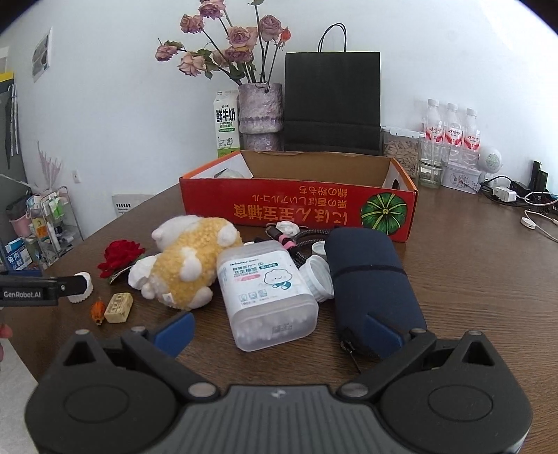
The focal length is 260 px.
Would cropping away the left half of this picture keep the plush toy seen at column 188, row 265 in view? no
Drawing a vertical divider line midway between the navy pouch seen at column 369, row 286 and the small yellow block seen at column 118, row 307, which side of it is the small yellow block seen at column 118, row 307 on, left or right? left
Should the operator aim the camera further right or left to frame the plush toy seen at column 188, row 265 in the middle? left
